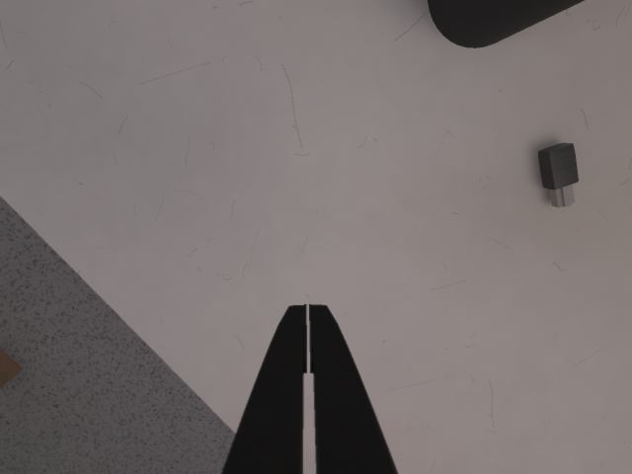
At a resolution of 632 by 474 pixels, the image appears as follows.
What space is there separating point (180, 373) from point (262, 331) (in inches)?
3.20

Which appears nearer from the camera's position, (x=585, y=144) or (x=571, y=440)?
(x=585, y=144)

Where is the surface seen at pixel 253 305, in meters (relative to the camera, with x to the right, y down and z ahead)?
(-0.050, 0.054, 0.270)

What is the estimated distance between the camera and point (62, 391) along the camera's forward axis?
3.935ft

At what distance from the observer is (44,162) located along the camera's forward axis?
23.5 cm

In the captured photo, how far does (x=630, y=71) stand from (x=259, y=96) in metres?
0.24

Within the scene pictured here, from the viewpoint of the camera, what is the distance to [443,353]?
286 millimetres

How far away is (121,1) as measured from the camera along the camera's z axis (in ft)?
0.68

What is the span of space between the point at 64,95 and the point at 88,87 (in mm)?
17

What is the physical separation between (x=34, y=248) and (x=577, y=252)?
1.32 m

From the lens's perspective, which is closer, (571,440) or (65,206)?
(65,206)

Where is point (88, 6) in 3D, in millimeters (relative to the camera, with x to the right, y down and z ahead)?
(-139, -141, 208)

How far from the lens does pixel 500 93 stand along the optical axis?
0.23 metres

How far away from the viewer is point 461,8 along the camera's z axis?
7.10 inches

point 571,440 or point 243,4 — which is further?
point 571,440

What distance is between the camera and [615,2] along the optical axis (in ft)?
0.70

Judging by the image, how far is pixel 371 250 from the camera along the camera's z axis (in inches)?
10.15
